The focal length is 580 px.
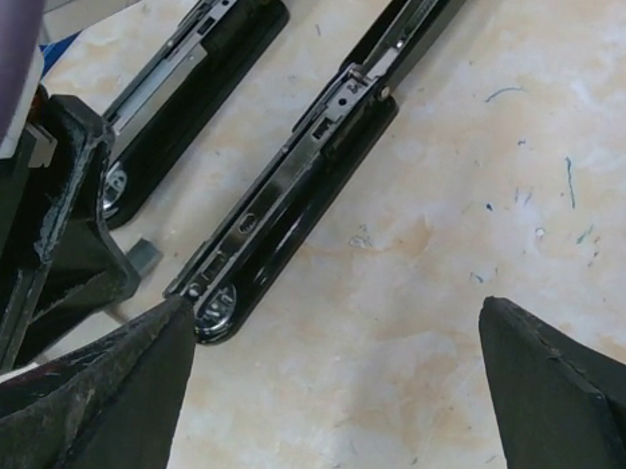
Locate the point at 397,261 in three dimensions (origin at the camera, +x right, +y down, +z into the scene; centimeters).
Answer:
(4.0, 1.3, 27.0)

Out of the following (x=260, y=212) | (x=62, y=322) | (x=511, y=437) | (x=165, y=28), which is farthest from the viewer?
(x=165, y=28)

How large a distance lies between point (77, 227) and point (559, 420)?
6.86 inches

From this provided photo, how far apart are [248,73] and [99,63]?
0.091 meters

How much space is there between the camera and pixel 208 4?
0.297 meters

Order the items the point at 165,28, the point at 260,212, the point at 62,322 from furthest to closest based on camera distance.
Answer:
the point at 165,28 → the point at 260,212 → the point at 62,322

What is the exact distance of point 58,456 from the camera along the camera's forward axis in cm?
8.2

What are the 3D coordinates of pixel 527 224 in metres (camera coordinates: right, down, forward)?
(0.099, -0.005, 0.260)

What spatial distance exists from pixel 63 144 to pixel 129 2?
4.6cm

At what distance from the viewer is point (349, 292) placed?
27.3 centimetres

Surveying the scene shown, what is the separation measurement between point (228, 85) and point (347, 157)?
8.0 centimetres

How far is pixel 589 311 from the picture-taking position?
0.245 meters

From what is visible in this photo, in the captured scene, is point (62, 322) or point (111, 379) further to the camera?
point (62, 322)

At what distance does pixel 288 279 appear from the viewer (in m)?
0.281

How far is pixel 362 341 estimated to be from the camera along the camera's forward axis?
0.266 metres

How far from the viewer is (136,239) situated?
1.003ft

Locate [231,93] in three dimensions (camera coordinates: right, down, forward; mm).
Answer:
(-43, -76, 313)

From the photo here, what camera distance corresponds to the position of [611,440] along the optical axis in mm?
75

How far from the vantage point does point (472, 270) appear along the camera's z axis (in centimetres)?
26.1

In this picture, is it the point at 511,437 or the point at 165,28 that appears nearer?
the point at 511,437

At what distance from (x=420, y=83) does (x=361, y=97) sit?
4.4 cm

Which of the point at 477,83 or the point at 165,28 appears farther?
the point at 165,28

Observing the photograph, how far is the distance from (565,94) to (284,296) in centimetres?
16.7
